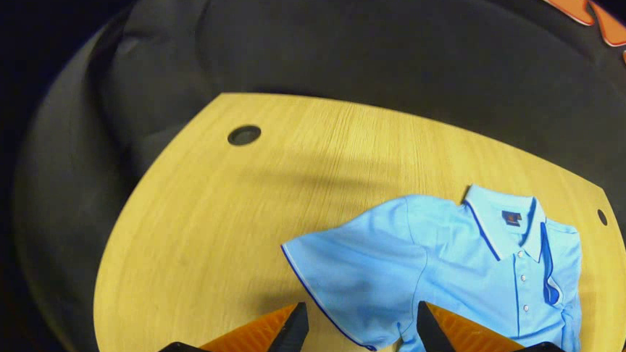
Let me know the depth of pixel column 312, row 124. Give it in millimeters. Maybe 385 millimeters.
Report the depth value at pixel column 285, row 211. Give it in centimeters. Close to 26.5 centimeters.
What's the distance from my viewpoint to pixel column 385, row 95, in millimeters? Looks like 389 millimeters.
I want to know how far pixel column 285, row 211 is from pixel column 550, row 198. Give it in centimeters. roughly 47.2 centimeters
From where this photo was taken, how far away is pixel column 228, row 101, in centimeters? Around 46.5 centimeters.
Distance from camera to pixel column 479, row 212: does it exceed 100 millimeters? yes
